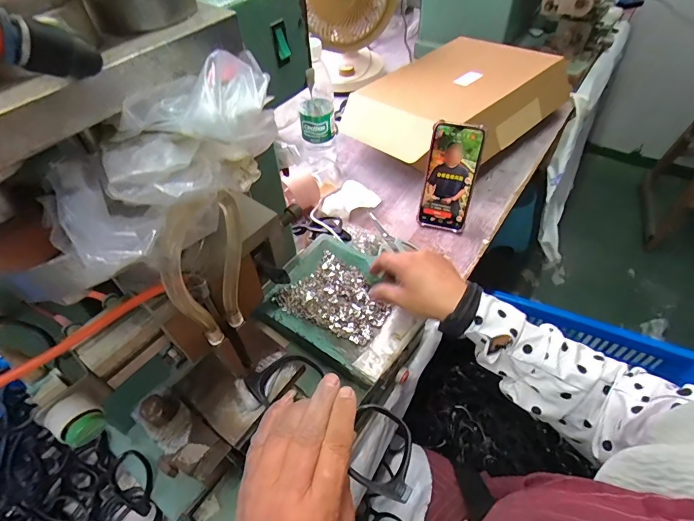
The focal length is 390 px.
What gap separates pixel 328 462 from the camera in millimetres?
239

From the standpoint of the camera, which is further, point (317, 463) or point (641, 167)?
point (641, 167)

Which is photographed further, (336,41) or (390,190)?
(336,41)

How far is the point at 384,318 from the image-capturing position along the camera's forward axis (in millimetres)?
482

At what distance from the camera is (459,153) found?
59.7cm

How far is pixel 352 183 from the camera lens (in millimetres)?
721

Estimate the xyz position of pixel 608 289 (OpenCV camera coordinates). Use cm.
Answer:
(96.8, 10.8, 143.7)

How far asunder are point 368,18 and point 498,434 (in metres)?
0.938

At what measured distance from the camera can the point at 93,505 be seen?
388mm

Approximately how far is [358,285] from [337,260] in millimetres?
53

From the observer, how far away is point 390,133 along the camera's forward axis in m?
0.807

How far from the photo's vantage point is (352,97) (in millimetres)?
809

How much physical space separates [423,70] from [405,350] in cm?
87.4

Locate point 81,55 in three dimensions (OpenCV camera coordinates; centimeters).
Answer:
(-7.5, -5.8, 10.9)

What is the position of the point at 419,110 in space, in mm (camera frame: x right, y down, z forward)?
(220, -456, 1185)

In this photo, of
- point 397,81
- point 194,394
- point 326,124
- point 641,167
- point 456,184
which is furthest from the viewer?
point 641,167

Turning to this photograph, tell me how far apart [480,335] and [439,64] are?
2.839 feet

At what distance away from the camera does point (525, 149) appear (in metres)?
0.808

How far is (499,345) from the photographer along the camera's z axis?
1.242 feet

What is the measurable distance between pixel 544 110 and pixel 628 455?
767 millimetres

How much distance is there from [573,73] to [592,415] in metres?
0.841

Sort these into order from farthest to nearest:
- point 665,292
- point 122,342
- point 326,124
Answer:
point 665,292 > point 326,124 > point 122,342
